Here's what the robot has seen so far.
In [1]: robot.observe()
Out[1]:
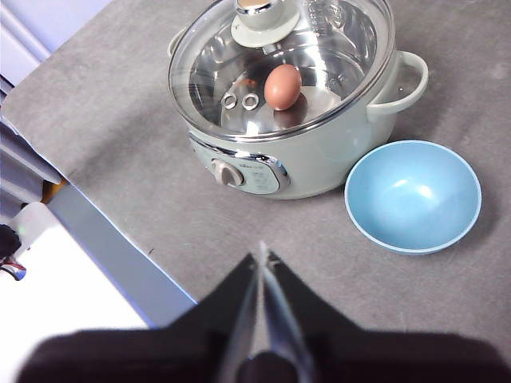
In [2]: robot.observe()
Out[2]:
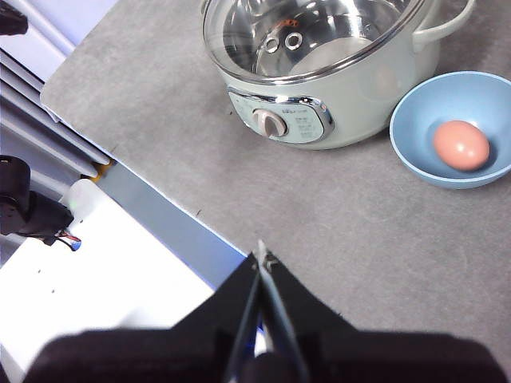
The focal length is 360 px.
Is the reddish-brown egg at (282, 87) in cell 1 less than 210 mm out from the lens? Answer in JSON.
{"estimate": false}
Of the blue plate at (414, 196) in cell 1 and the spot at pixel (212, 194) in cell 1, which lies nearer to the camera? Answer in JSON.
{"estimate": "blue plate at (414, 196) in cell 1"}
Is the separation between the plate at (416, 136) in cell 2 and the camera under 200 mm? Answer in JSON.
{"estimate": false}
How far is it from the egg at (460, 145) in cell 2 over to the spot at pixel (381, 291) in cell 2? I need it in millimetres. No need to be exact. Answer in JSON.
{"estimate_mm": 158}
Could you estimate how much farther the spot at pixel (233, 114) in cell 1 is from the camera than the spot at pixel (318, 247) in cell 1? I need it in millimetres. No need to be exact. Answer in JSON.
{"estimate_mm": 60}
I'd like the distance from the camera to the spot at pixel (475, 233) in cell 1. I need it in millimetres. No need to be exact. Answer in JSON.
{"estimate_mm": 358}
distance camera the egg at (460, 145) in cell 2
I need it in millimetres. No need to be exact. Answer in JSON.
{"estimate_mm": 342}
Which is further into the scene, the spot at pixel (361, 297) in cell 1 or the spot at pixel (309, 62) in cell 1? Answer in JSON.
{"estimate": "spot at pixel (309, 62) in cell 1"}
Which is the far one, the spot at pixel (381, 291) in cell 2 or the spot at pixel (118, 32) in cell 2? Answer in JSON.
{"estimate": "spot at pixel (118, 32) in cell 2"}
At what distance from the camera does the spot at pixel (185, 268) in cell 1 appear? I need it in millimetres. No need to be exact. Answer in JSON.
{"estimate_mm": 431}
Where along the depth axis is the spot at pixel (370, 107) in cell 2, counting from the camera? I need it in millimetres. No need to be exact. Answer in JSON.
{"estimate_mm": 354}
